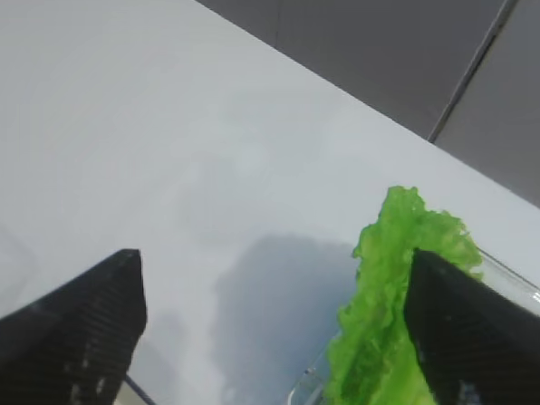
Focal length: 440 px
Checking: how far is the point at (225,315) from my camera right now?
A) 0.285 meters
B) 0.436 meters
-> A
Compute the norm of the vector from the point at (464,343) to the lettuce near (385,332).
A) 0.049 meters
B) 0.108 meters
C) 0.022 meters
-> B
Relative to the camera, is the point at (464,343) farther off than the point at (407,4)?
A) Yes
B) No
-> B
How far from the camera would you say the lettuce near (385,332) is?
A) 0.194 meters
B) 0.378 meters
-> A
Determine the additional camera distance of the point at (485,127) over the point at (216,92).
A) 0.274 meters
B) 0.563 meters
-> A
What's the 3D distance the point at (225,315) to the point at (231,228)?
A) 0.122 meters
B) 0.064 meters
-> B
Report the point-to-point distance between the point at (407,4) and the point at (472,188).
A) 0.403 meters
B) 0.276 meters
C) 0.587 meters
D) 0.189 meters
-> A
